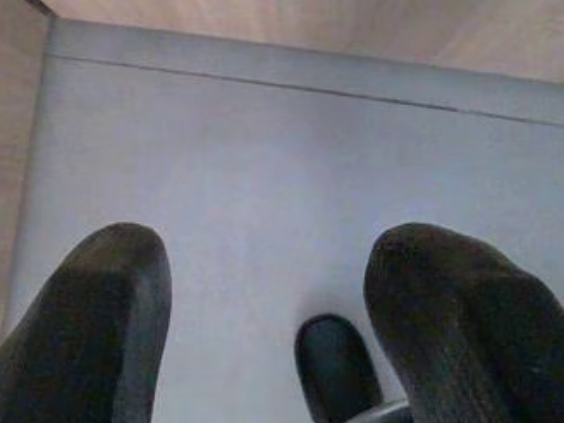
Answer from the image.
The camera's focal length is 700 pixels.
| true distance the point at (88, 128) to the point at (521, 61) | 401mm |
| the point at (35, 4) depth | 627mm |
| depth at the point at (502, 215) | 679mm |
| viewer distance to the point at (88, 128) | 680mm |
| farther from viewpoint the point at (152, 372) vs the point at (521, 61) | the point at (521, 61) |
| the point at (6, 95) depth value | 582mm |
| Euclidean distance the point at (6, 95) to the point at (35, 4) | 103mm |
